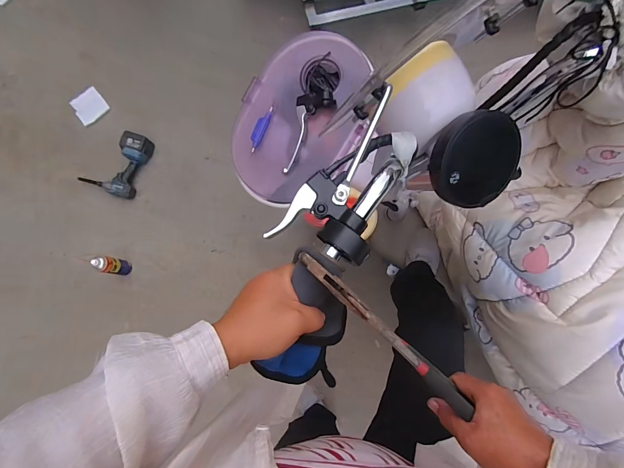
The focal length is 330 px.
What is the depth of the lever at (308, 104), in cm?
67.8
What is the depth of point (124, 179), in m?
1.38
